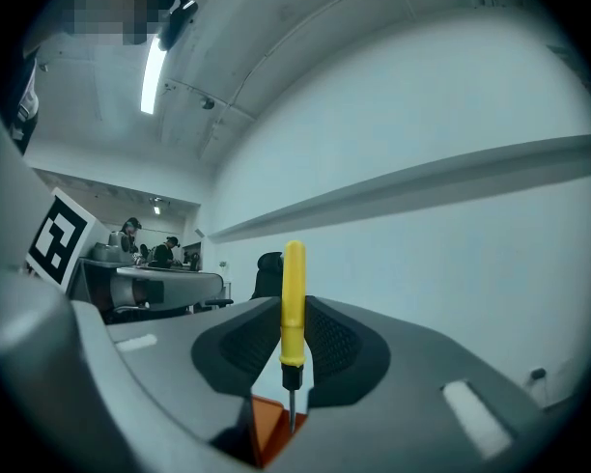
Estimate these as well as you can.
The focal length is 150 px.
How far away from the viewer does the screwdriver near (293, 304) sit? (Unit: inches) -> Around 4.2 in.
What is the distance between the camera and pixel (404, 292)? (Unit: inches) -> Its depth is about 23.6 in.
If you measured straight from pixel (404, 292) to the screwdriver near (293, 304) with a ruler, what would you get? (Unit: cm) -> Estimated: 76.2 cm.
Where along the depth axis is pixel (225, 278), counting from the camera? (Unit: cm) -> Close to 203.1 cm.
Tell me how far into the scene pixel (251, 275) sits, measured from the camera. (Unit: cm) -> 157.5 cm from the camera.
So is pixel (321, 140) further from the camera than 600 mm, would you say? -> yes
